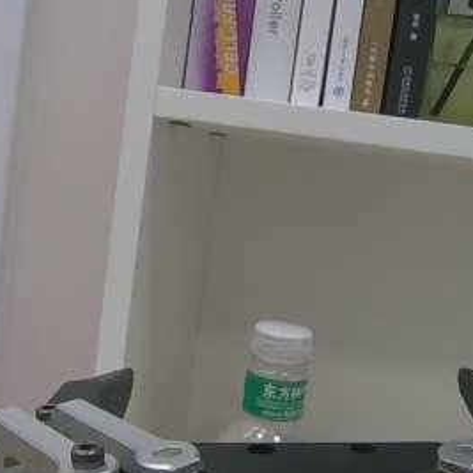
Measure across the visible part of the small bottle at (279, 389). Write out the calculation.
Real size ~ 4.0 cm
Opposite edges: (245, 378), (304, 397)
Apparent size = sqrt((304 - 245)**2 + (397 - 378)**2) = 62 px
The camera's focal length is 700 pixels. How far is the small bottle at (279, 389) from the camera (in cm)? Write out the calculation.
Depth = focal length * real size / apparent size = 700 * 4.0 / 62 = 45.2 cm
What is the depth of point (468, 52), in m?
0.501
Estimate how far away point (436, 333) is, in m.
0.643
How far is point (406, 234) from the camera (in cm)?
64.0
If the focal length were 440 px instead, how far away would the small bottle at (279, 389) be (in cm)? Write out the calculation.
Depth = focal length * real size / apparent size = 440 * 4.0 / 62 = 28.4 cm
